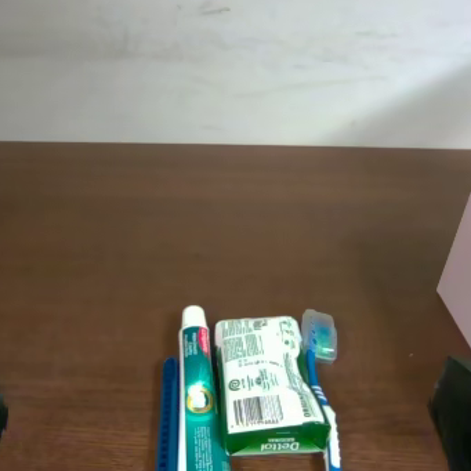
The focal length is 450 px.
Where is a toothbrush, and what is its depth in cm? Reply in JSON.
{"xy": [318, 323], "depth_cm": 32.0}
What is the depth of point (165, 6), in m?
0.532
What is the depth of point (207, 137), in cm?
62.1
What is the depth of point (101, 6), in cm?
53.5
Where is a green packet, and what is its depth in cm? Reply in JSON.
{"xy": [274, 423], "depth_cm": 23.4}
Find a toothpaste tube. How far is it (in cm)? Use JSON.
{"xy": [198, 359], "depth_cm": 28.2}
